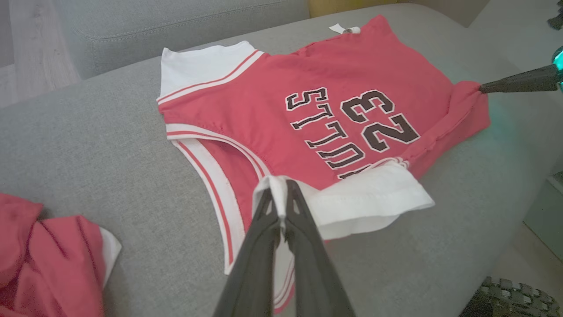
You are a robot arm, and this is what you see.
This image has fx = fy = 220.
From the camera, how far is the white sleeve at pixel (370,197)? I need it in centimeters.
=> It's about 12.3 cm away.
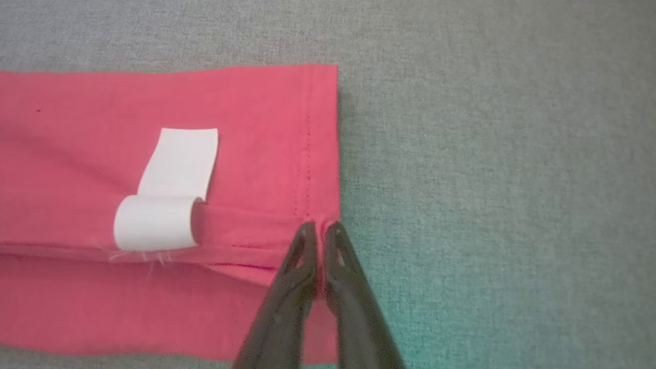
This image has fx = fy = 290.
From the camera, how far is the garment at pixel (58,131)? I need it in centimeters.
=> It's about 12.6 cm away.
